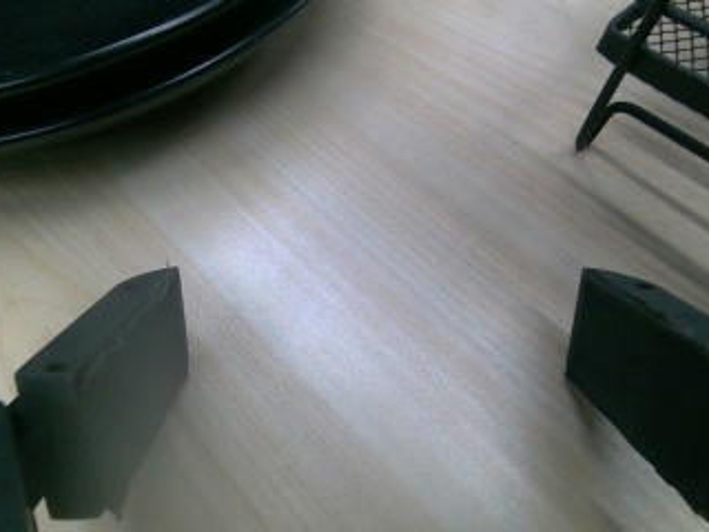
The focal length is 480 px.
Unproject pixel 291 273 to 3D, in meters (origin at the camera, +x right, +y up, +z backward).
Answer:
(-0.015, -0.002, -0.112)

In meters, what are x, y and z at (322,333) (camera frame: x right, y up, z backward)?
(-0.007, -0.015, -0.105)

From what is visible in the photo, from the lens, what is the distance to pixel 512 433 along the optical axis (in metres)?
0.097

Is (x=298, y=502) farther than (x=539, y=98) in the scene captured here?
No

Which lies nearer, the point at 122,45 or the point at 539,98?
the point at 122,45

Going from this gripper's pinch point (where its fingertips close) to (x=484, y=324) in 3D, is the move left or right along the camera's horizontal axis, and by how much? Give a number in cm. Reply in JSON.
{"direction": "right", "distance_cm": 2.5}

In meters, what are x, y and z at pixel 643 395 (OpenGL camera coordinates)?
(0.043, -0.019, -0.073)

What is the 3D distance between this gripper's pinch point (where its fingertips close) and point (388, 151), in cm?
4.2

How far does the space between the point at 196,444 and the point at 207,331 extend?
24 mm

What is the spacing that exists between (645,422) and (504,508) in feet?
0.103

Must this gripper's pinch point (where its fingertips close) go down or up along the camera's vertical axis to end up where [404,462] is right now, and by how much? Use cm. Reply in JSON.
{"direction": "down", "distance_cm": 3.2}

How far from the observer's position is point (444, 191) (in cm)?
12.5

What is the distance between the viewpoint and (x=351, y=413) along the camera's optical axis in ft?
0.319

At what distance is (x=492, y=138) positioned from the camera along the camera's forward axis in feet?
0.439

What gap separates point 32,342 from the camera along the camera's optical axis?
0.335 feet

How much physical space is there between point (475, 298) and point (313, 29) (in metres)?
0.102

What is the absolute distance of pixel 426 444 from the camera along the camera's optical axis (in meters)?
0.095

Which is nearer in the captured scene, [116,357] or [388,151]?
[116,357]

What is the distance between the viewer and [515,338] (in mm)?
106

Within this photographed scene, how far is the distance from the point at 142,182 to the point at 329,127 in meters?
0.052

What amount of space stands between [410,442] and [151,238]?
0.076m

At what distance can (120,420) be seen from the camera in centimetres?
6.4

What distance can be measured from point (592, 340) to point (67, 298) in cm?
11.0

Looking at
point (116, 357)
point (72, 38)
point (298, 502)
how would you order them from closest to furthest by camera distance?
1. point (116, 357)
2. point (298, 502)
3. point (72, 38)

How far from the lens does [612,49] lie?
0.349ft

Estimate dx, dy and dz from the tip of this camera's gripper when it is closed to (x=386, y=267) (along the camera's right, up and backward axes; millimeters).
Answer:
(4, 6, -1)

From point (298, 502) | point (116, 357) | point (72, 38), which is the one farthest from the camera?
point (72, 38)
